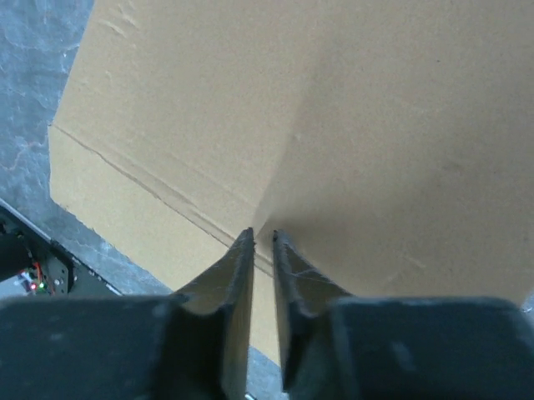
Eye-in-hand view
The cardboard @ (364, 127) right of the gripper? (Y/N)
Y.
Give the along-axis distance from the fingertip plane to the cardboard. Roughly is fine.
Roughly 28 mm.
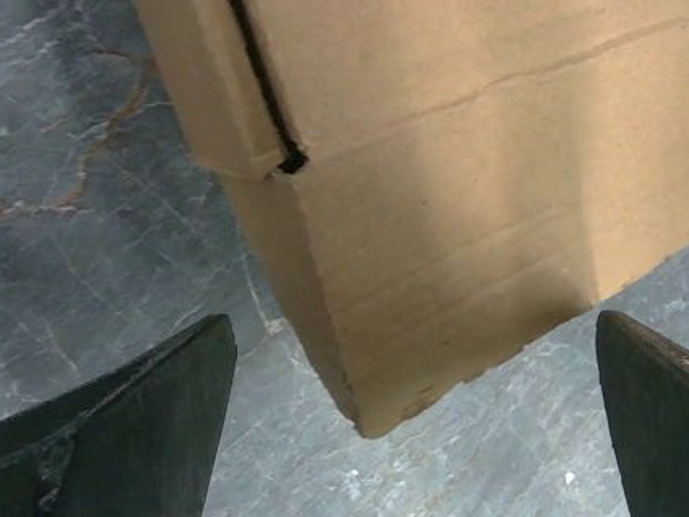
The cardboard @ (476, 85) right of the gripper? (Y/N)
Y.
Give the along-axis distance from the fingertip plane to the cardboard. Roughly is fine.
Roughly 10 mm.
